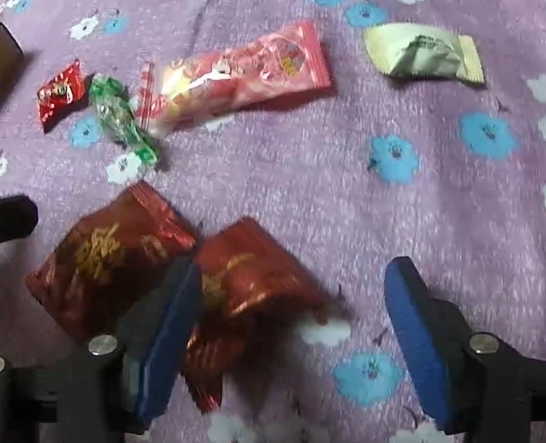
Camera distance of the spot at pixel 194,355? 13.0 cm.
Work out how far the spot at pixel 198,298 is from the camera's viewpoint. 11.6 cm.
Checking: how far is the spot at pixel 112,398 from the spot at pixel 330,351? 8.6 cm.
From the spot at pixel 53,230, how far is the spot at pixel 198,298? 11.4 cm.
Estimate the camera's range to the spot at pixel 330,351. 13.8 cm.
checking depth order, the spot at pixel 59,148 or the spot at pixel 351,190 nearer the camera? The spot at pixel 351,190.
